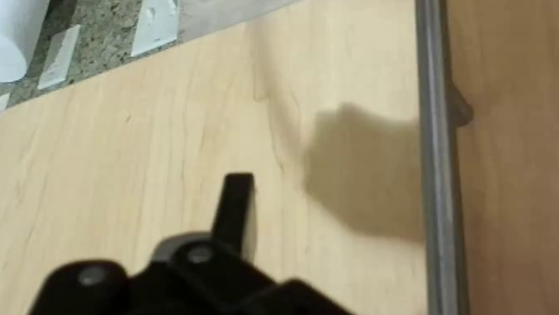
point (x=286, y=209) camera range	9.9 in
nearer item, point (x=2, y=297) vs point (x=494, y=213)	point (x=494, y=213)
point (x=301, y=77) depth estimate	11.0 in
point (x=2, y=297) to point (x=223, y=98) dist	6.6 in
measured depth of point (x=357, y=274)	8.7 in
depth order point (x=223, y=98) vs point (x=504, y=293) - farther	point (x=223, y=98)
